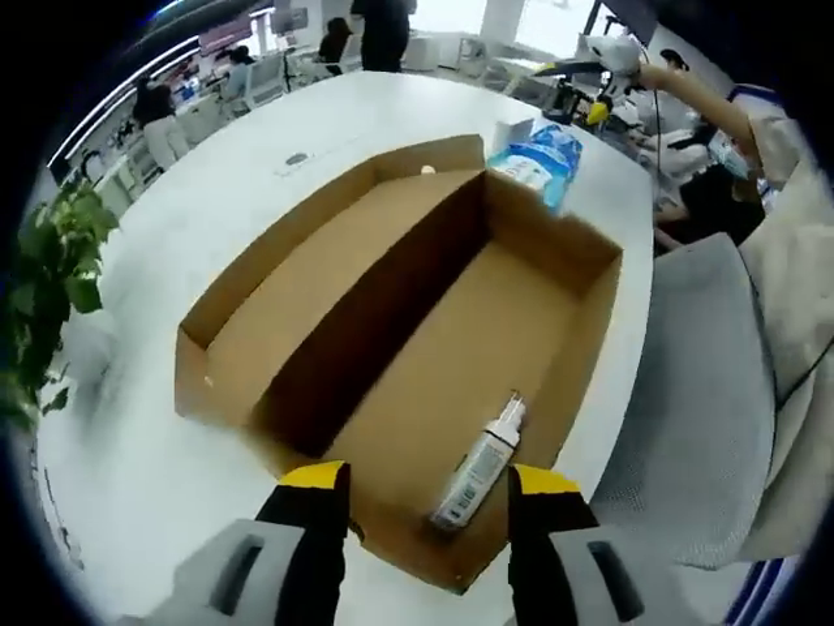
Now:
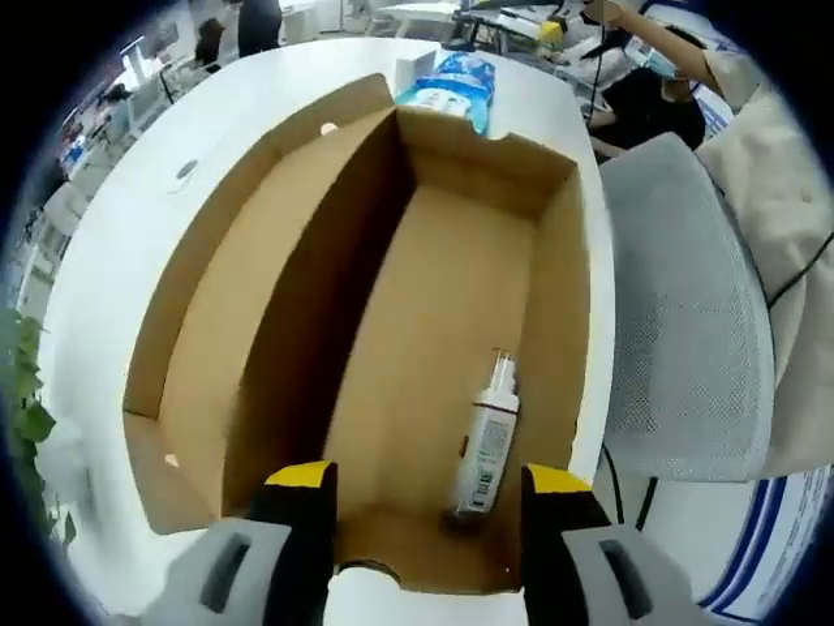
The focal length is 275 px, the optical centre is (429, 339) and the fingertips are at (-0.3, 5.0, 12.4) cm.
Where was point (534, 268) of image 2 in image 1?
[568, 336]
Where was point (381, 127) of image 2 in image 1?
[469, 183]
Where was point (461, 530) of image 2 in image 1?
[438, 532]
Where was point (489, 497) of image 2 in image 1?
[467, 511]
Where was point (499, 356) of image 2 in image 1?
[514, 397]
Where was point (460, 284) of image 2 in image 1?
[499, 333]
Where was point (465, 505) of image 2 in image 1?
[444, 512]
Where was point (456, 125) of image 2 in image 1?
[532, 198]
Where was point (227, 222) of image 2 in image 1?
[320, 221]
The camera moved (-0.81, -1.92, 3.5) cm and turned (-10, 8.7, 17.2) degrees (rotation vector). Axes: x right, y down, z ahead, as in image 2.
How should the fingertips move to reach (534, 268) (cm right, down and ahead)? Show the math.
Match in image 1: (568, 336)
Lens distortion: too large to triangulate
Estimated depth: about 22.3 cm
Right of the camera: about 9.2 cm
Down from the camera: about -6.3 cm
From the fingertips = (right, down, depth) - fingertips = (9.2, -6.3, 22.3) - (-0.3, 5.0, 12.4) = (9.5, -11.3, 9.9) cm
Would closing now pinch that exact spot? no
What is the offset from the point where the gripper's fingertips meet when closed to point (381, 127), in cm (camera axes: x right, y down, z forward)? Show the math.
Match in image 1: (469, 183)
Lens distortion: too large to triangulate
Estimated depth: about 15.1 cm
Right of the camera: about -3.5 cm
Down from the camera: about -15.2 cm
From the fingertips = (right, down, depth) - fingertips = (-3.5, -15.2, 15.1) - (-0.3, 5.0, 12.4) = (-3.2, -20.2, 2.7) cm
Would closing now pinch that exact spot? no
